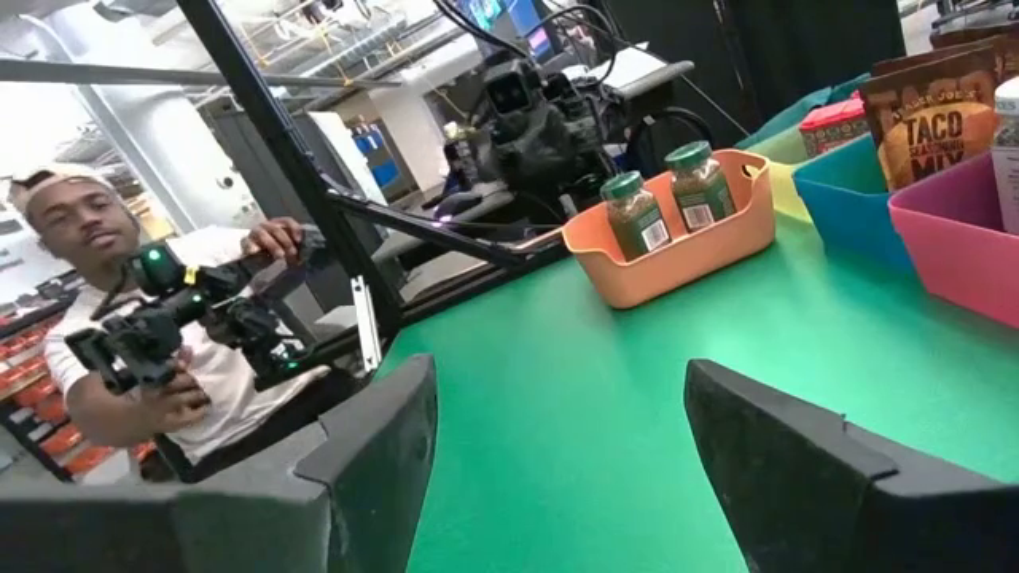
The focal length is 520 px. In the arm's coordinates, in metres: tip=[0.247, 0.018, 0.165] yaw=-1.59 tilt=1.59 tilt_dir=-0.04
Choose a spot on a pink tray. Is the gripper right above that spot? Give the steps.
Pink tray: at (952, 237)
Where the gripper would land: below the image
Gap right in the image ≈ 0.208 m
Gap up in the image ≈ 0.189 m
Image right, in the arm's axes = (cos(yaw), sin(yaw)) = (cos(-1.59), sin(-1.59)) = (-0.019, -1.000)
Image up, in the arm's axes = (-sin(yaw), cos(yaw)) = (1.000, -0.019)
Move = gap right × image right + gap up × image up = 0.208 × (-0.019, -1.000) + 0.189 × (1.000, -0.019) = (0.185, -0.212) m
Goal = tip + move = (0.247, 0.018) + (0.185, -0.212) = (0.432, -0.194) m
Distance to move = √(0.185² + (-0.212)²) = 0.281 m
Lined up (within 0.02 m)? 0.281 ≥ 0.02, so no
